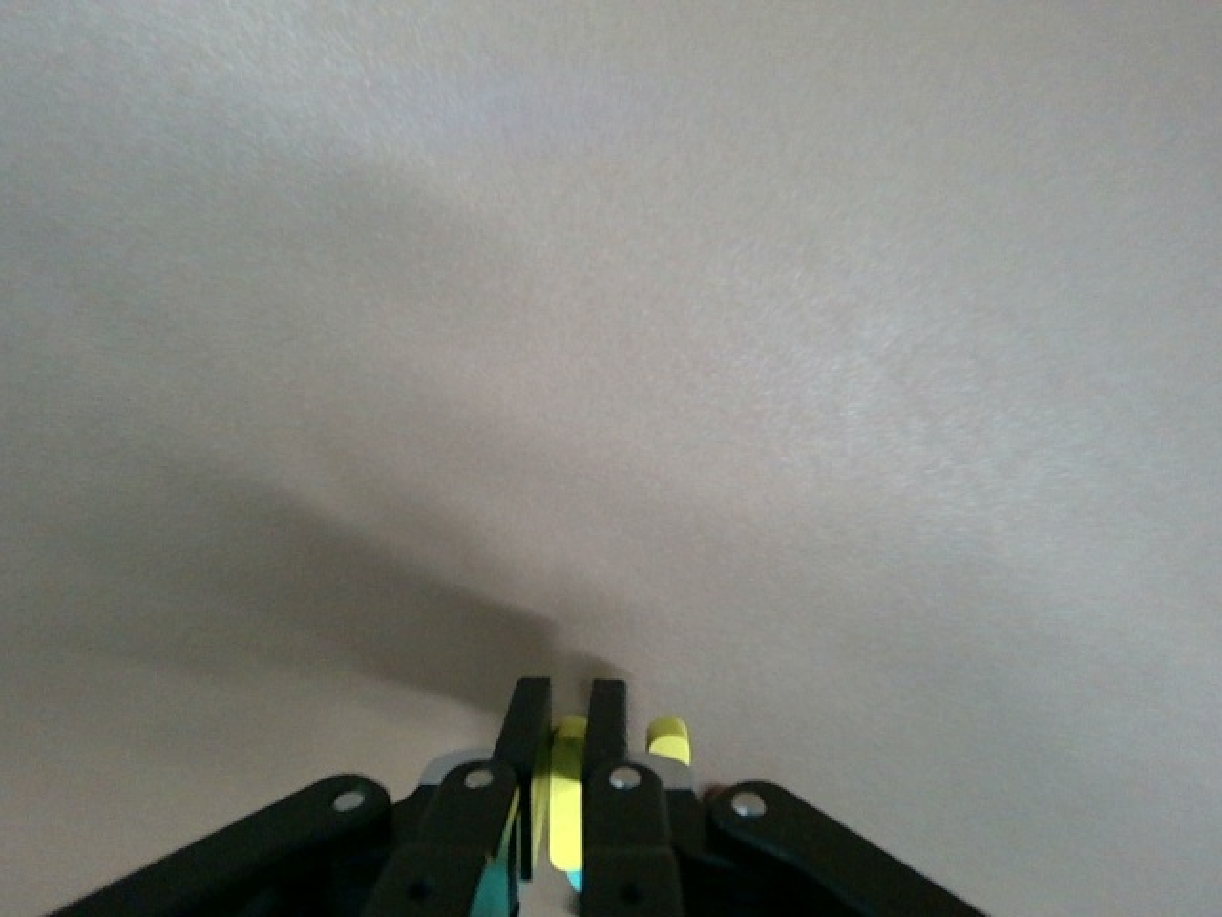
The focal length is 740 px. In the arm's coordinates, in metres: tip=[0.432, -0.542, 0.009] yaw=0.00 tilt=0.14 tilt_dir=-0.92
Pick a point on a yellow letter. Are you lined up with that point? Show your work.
Yellow letter: pixel (566, 772)
Going straight down, the gripper lands at: (568, 710)
Error right in the image ≈ -0.001 m
Error up in the image ≈ 0.003 m
Image right, in the arm's axes = (cos(yaw), sin(yaw)) = (cos(0.00), sin(0.00)) = (1.000, 0.000)
Image up, in the arm's axes = (-sin(yaw), cos(yaw)) = (0.000, 1.000)
Move = error right × image right + error up × image up = -0.001 × (1.000, 0.000) + 0.003 × (0.000, 1.000) = (-0.001, 0.003) m
New position = tip + move = (0.432, -0.542) + (-0.001, 0.003) = (0.431, -0.539) m
Length of the move = √((-0.001)² + 0.003²) = 0.003 m
Lined up (within 0.02 m)? 0.003 < 0.02, so yes
